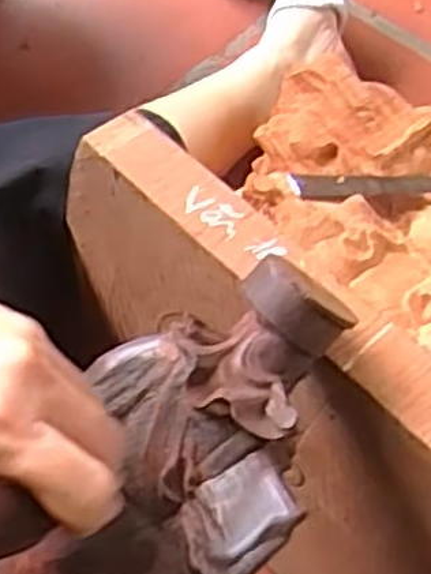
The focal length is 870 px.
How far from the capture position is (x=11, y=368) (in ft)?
0.996

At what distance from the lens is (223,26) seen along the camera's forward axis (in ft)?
2.729

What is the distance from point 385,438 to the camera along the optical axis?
0.414m

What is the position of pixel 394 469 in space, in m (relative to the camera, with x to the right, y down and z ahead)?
(0.081, 0.081, 0.424)

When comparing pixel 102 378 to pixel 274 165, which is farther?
pixel 274 165

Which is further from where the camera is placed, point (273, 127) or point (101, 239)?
point (273, 127)

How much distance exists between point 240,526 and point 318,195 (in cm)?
24.6

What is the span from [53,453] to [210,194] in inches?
7.50

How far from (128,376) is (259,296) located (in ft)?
0.230

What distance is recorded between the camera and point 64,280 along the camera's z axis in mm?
571

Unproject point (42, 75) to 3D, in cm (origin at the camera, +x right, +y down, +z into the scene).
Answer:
(-16.3, -19.9, 79.8)

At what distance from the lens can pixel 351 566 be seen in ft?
1.661

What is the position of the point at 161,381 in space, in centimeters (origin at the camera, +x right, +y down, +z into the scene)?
(-2.4, 4.0, 38.9)

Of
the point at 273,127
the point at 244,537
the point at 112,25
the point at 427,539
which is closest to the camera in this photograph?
the point at 244,537

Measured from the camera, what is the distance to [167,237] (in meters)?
0.452

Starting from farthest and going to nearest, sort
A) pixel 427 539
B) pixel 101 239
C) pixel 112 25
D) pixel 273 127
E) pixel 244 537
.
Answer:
pixel 112 25 → pixel 273 127 → pixel 101 239 → pixel 427 539 → pixel 244 537

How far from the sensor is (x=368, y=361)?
1.345 feet

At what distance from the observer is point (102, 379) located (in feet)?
1.295

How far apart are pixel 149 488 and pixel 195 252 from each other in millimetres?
119

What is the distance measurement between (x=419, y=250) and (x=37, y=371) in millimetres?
312

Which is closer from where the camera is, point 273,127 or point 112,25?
point 273,127

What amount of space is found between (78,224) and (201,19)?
0.398 meters

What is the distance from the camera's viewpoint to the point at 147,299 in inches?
19.60
